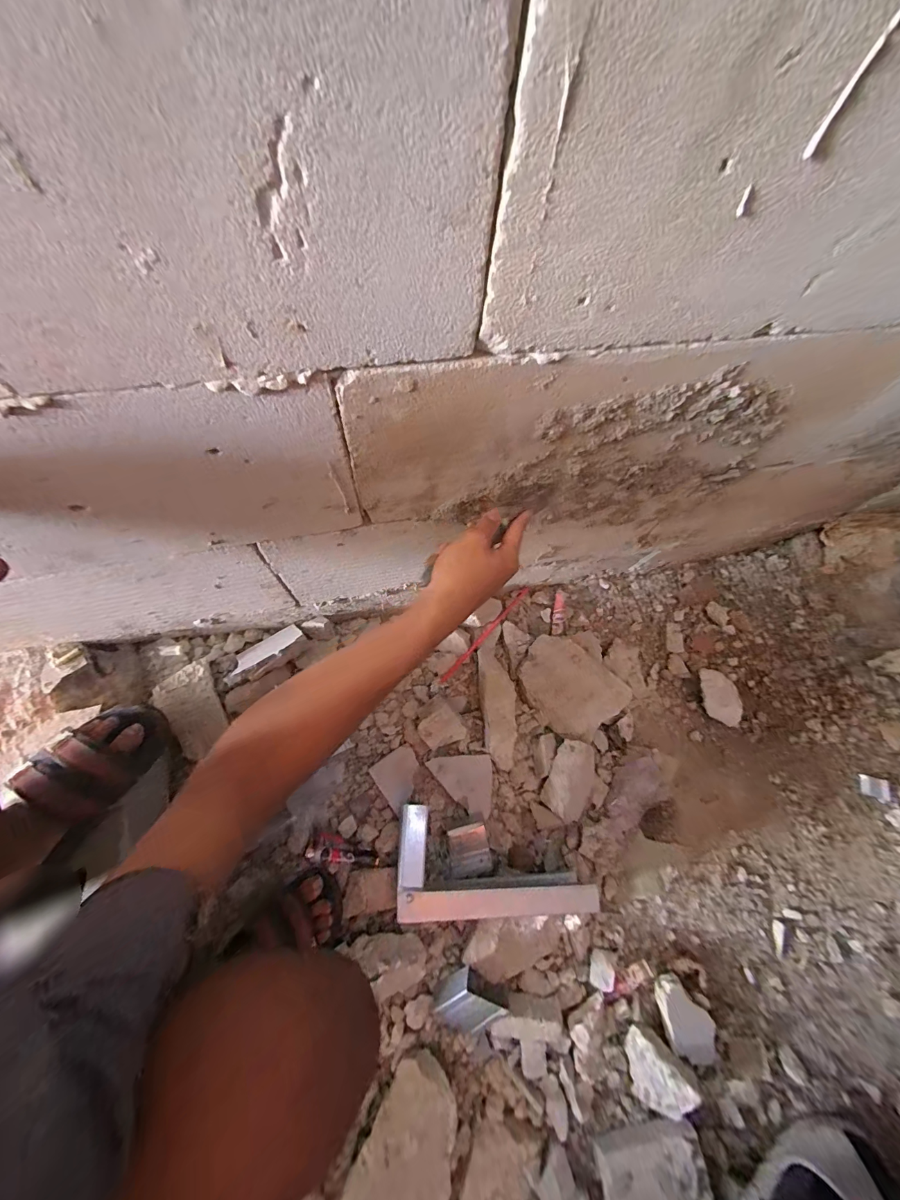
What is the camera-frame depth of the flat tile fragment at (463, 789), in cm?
67.9
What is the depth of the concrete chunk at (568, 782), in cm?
67.6
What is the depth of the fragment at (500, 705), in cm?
70.1
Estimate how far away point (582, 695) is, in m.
0.715
